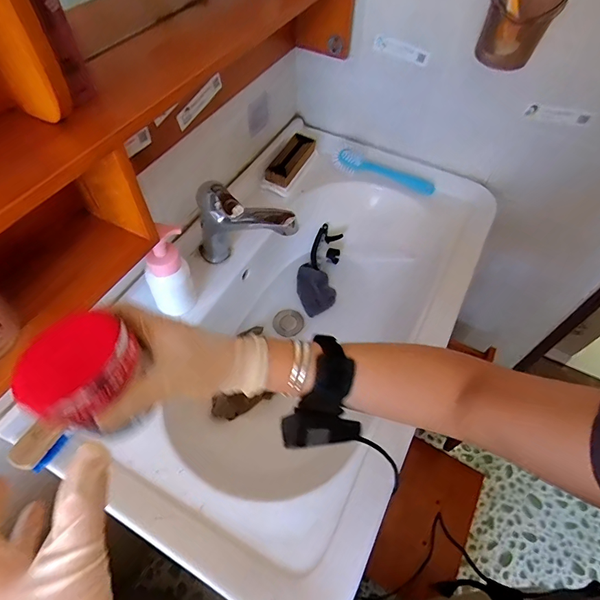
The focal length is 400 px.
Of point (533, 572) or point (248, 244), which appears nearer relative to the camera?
point (248, 244)

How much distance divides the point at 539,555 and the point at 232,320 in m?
1.140

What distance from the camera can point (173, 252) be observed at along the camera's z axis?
0.558m

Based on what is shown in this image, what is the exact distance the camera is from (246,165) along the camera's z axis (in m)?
0.769

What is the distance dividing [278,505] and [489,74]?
69.9 centimetres

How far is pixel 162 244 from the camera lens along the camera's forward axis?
547 millimetres

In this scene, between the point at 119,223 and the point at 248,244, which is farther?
the point at 248,244

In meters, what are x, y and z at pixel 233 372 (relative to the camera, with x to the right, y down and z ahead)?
(-0.054, 0.059, 0.323)

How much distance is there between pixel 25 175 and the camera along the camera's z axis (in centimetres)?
32.9

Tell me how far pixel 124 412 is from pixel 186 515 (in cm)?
25.3

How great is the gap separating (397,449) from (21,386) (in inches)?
16.10

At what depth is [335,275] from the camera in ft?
2.986

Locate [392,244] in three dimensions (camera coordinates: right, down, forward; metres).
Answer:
(0.184, -0.110, 0.789)

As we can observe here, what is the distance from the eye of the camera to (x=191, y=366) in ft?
1.012

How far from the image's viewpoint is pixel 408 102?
814mm

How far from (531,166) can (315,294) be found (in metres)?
0.506

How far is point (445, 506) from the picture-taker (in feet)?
3.029

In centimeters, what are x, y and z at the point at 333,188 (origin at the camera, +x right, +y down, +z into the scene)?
(6.9, -22.8, 80.9)

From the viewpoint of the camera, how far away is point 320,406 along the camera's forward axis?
1.163ft

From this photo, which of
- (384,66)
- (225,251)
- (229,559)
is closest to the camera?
(229,559)

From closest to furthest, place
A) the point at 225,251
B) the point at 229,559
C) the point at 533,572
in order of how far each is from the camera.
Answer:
the point at 229,559, the point at 225,251, the point at 533,572

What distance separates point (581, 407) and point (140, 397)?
1.017 ft
